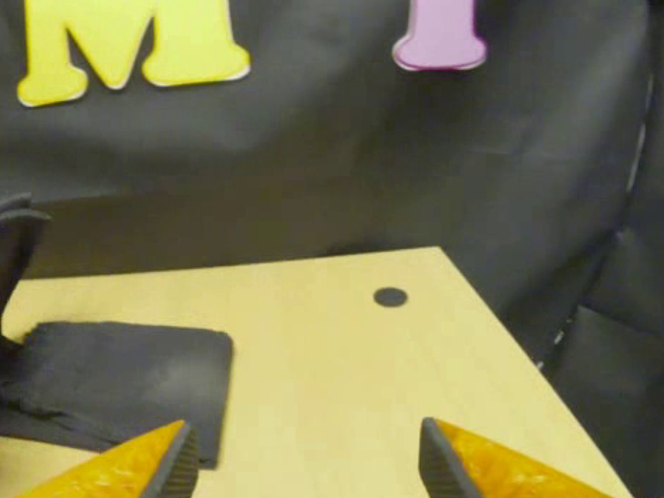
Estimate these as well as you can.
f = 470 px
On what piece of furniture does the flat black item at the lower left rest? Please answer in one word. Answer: Table
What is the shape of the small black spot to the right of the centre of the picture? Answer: The small black spot is round.
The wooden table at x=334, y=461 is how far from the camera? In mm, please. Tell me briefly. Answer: 424 millimeters or so.
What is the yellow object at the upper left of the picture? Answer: It is a yellow letter M.
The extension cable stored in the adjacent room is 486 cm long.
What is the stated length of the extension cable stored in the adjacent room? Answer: The extension cable is stated to be 486 cm long.
